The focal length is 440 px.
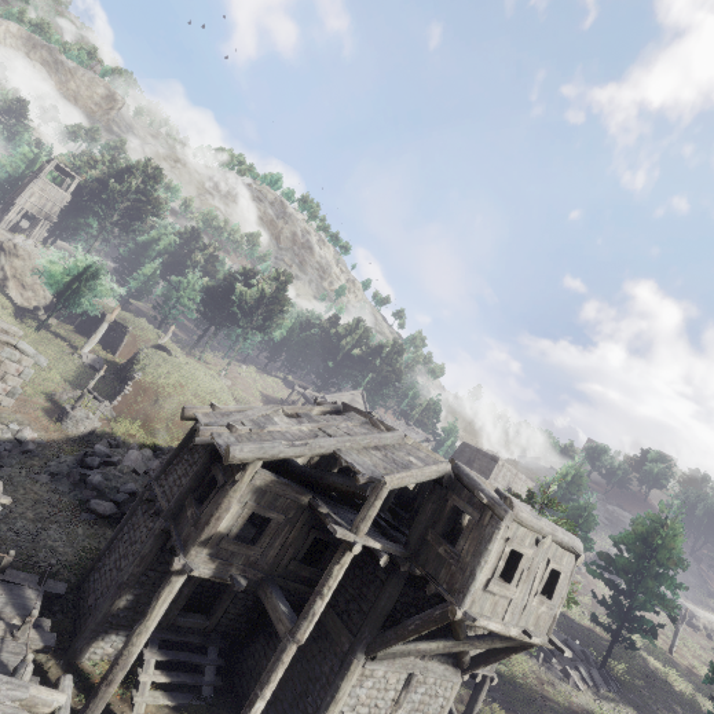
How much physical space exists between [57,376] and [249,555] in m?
22.7

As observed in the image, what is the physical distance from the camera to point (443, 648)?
1260 cm

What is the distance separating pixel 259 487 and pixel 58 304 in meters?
32.0

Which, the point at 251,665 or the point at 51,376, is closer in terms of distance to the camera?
the point at 251,665

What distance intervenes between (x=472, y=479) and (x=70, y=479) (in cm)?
1769

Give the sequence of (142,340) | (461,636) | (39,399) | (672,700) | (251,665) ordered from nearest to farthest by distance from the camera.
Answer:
(461,636), (251,665), (39,399), (672,700), (142,340)

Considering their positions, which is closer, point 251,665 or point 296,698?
point 296,698

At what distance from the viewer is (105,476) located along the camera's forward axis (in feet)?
69.2

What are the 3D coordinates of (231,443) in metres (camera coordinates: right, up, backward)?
(-3.44, -2.44, -12.47)

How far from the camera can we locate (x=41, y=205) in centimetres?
4954

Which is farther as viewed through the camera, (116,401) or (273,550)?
(116,401)

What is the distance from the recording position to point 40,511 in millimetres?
18044

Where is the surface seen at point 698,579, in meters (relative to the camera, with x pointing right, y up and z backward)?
(56.11, -36.72, -68.83)

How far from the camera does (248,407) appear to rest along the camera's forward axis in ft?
56.3

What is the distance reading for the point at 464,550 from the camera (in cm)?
1169

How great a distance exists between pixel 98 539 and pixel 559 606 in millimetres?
17332

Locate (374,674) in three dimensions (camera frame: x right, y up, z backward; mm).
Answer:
(556, -9225, -12698)

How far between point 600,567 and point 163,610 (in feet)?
85.6

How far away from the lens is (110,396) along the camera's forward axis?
30171 millimetres

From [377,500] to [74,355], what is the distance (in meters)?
31.6

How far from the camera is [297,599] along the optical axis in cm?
1400

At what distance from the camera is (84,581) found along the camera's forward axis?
15.5m

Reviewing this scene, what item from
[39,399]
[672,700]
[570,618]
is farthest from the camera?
[570,618]
